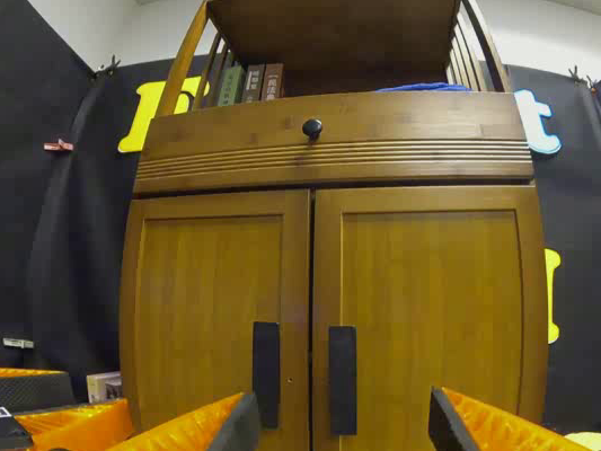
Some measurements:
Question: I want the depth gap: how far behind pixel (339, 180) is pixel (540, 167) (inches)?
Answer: roughly 20.1 inches

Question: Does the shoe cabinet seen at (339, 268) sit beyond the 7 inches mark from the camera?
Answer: yes

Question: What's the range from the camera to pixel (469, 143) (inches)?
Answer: roughly 16.2 inches

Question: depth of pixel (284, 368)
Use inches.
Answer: roughly 15.6 inches

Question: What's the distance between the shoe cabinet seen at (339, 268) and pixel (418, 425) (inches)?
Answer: roughly 9.1 inches

